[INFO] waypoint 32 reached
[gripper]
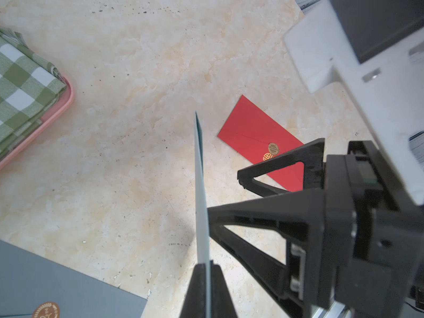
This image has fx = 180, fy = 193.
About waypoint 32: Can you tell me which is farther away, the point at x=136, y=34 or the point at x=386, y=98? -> the point at x=136, y=34
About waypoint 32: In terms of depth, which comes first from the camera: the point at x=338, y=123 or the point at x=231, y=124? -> the point at x=231, y=124
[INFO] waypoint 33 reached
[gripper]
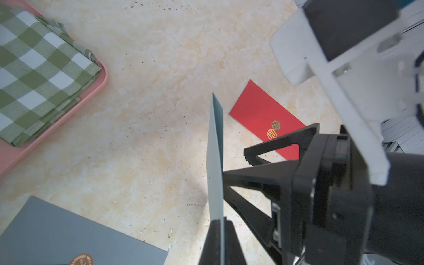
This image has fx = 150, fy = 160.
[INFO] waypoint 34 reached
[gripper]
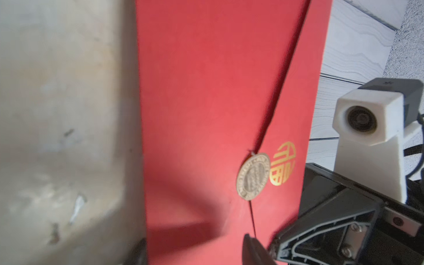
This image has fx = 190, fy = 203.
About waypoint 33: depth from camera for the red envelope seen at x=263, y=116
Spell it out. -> thirty-five centimetres
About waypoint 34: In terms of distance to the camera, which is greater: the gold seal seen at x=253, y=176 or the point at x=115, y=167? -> the gold seal seen at x=253, y=176
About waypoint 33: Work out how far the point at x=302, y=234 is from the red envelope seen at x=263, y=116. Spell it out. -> thirty centimetres
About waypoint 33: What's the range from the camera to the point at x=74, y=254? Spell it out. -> twenty-two centimetres
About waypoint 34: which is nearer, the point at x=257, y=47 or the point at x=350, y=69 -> the point at x=257, y=47
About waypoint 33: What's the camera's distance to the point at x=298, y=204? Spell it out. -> seven centimetres
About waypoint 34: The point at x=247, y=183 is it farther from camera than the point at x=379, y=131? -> no
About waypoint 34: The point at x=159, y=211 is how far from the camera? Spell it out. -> seven centimetres
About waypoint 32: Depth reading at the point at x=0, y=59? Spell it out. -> twenty-four centimetres
